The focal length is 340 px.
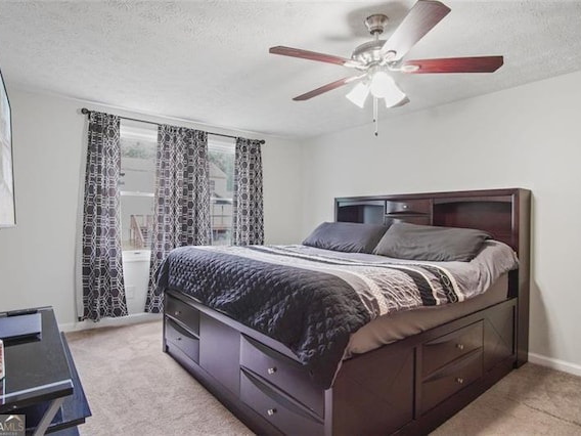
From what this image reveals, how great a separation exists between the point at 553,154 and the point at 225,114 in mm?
3137

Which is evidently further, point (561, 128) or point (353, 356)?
point (561, 128)

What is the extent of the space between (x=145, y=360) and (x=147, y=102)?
2.47m

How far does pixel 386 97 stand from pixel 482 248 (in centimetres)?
142

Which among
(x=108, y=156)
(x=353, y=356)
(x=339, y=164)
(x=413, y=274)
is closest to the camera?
(x=353, y=356)

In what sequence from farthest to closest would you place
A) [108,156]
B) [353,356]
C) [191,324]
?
[108,156]
[191,324]
[353,356]

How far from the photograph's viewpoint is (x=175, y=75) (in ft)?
9.07

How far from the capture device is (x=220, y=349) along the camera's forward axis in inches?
86.4

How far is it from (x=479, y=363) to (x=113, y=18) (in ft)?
10.5

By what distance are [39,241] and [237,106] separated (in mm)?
2362

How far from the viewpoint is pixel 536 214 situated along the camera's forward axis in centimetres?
287

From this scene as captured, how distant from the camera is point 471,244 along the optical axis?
2610 mm

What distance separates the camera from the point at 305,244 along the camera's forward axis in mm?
3839

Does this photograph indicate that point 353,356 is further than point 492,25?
No

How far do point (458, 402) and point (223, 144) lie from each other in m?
3.74

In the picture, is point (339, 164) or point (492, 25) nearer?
point (492, 25)

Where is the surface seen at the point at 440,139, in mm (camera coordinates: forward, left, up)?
(3516, -1557, 813)

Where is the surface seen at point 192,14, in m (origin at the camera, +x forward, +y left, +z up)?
(1.93, 0.56, 1.17)

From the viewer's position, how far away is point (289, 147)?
5.10m

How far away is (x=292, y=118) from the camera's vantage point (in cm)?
398

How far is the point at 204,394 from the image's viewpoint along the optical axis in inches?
90.1

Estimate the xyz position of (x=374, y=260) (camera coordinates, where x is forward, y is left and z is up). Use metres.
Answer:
(2.74, -0.68, -0.34)

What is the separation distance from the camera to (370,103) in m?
3.47
